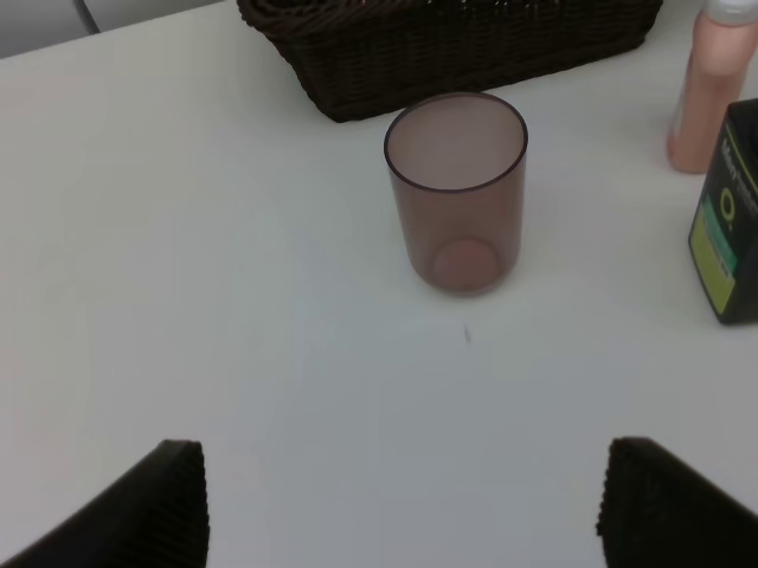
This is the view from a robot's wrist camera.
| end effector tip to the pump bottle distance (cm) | 34.0 |
